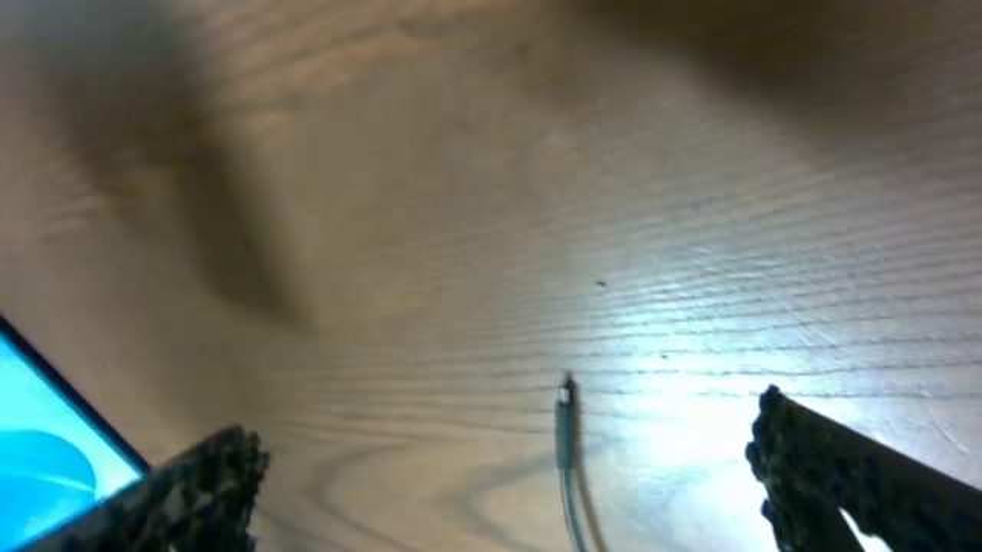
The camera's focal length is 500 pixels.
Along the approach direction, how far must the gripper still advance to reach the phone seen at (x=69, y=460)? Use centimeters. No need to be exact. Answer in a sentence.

The fingertips would come level with the phone seen at (x=69, y=460) after a forward move of 7 cm.

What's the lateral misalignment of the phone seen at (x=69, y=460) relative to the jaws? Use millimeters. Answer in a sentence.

Measured left/right from the fingertips, the phone seen at (x=69, y=460) sits 157 mm left.

